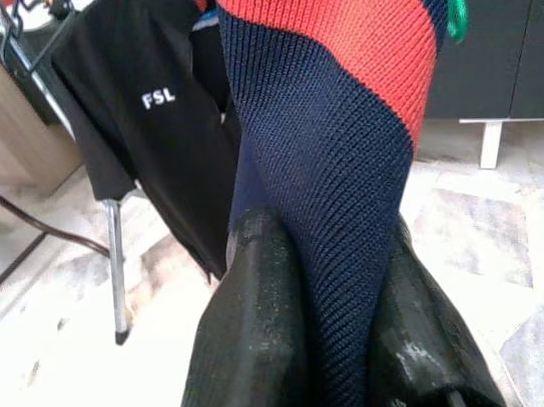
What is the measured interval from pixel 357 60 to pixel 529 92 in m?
0.946

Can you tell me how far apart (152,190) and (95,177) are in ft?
0.254

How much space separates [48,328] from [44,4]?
2.528 ft

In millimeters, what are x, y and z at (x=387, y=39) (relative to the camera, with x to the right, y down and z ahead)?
(18, -26, 63)

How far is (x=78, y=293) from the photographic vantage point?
1.124 m

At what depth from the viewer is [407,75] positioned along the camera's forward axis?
0.063 m

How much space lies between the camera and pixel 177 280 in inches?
42.06

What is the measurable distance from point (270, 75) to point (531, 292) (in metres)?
0.918

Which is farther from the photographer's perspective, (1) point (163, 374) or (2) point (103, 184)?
(1) point (163, 374)

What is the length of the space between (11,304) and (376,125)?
1351mm

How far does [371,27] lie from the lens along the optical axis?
64 millimetres

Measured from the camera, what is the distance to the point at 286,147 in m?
0.074

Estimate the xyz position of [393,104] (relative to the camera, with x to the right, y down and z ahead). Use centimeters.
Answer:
(1.9, -1.6, 6.3)

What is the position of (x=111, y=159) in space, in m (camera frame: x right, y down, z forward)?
(-0.213, -0.059, 0.545)

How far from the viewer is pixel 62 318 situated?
1072 millimetres

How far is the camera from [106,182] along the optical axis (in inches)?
22.01

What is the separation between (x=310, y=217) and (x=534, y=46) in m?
0.918

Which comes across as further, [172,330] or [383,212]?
[172,330]

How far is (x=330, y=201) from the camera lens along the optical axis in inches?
2.52

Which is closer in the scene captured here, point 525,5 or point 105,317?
point 525,5

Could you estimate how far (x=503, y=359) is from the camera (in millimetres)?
728

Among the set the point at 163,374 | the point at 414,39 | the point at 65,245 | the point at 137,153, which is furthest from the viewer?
the point at 65,245

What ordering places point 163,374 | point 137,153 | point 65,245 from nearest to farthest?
point 137,153 → point 163,374 → point 65,245
